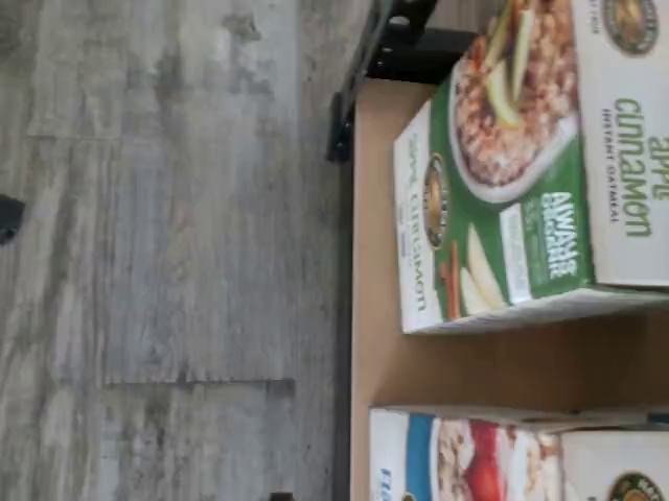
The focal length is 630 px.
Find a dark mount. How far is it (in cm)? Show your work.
Position in the image: (13, 209)
Endpoints: (12, 198), (12, 238)
Span in the image = 238 − 198 = 40 px
Actual span ≈ 2.9 cm
Depth = focal length × actual span ÷ span in the image = 630 × 2.9 ÷ 40 = 45.7 cm
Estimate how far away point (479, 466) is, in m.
0.232
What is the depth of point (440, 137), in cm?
32.0
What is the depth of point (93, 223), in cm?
45.6
